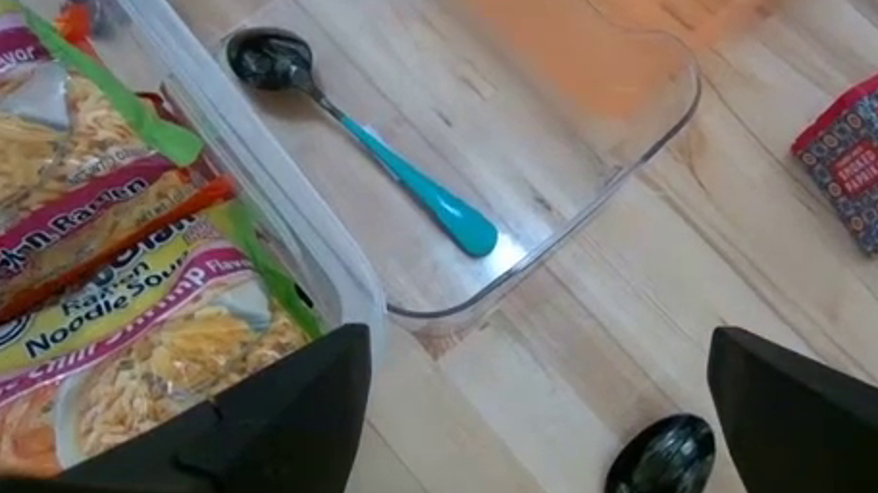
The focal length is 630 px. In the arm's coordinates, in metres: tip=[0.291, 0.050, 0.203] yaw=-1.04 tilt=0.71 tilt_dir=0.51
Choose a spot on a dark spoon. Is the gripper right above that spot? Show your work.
Dark spoon: pixel (657, 474)
Where the gripper would land: (497, 428)
Error right in the image ≈ 0.072 m
Error up in the image ≈ -0.021 m
Image right, in the arm's axes = (cos(yaw), sin(yaw)) = (cos(-1.04), sin(-1.04)) = (0.506, -0.862)
Image up, in the arm's axes = (-sin(yaw), cos(yaw)) = (0.862, 0.506)
Move = error right × image right + error up × image up = 0.072 × (0.506, -0.862) + (-0.021) × (0.862, 0.506) = (0.018, -0.073) m
Target = tip + move = (0.291, 0.050) + (0.018, -0.073) = (0.309, -0.023) m
Distance to move = √(0.018² + (-0.073)²) = 0.075 m
Lined up (within 0.02 m)? 0.075 ≥ 0.02, so no
